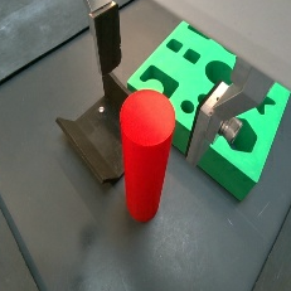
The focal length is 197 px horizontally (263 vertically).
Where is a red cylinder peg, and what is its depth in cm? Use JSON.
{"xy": [145, 154], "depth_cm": 17.2}
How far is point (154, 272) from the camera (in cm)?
25.6
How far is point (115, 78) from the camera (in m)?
0.328
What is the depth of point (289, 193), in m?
0.306
